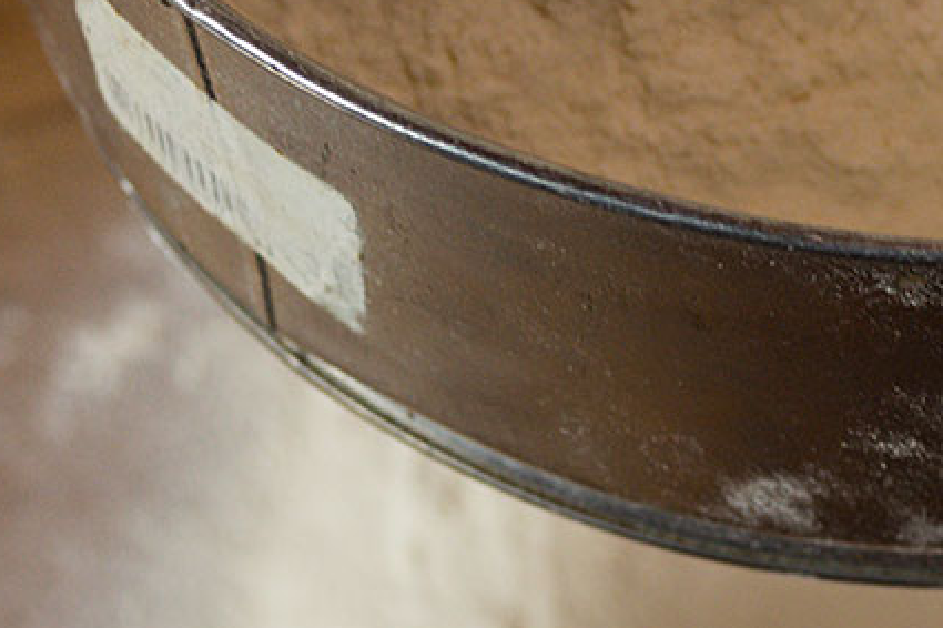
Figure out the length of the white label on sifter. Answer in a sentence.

In the real world, the longest dimension of the white label on sifter is about 3.4 cm.

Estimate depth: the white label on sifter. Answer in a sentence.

The camera is separated from the white label on sifter by 32.3 cm.

